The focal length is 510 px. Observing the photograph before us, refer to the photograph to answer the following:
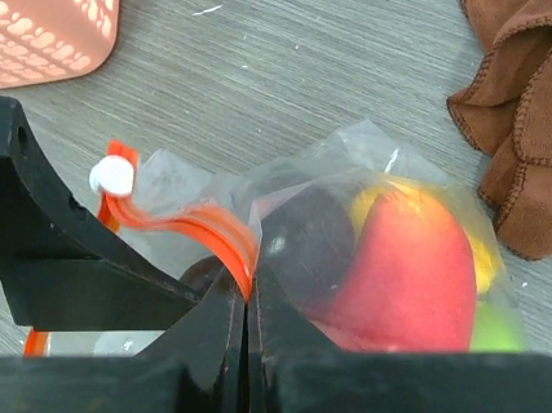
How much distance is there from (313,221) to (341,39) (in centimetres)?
19.7

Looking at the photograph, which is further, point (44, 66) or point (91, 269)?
point (44, 66)

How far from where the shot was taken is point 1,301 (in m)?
0.401

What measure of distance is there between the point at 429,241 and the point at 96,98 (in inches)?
12.05

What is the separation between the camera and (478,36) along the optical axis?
358mm

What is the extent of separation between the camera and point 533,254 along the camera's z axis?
0.315 metres

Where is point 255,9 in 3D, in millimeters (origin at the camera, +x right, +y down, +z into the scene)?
(-17, -156, 403)

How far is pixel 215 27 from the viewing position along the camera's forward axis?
16.03 inches

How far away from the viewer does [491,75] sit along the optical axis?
0.313 meters

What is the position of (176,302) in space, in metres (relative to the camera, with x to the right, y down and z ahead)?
(-0.036, 0.035, 0.183)

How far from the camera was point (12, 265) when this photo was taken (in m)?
0.152

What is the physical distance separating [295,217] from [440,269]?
0.069 m

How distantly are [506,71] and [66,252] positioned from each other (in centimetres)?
27.7

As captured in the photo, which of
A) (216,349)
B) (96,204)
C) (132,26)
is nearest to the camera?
(216,349)

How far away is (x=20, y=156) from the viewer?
123mm

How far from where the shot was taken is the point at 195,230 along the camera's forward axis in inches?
5.20

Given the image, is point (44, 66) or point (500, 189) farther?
point (44, 66)

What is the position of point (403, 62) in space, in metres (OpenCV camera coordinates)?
(0.092, -0.104, 0.370)

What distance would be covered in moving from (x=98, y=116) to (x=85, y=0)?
92 millimetres

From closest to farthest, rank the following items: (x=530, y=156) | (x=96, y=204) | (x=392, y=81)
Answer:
(x=530, y=156) < (x=392, y=81) < (x=96, y=204)

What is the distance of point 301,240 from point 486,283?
156 millimetres

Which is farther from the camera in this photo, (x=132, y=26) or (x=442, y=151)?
(x=132, y=26)

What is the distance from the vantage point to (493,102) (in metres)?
0.329
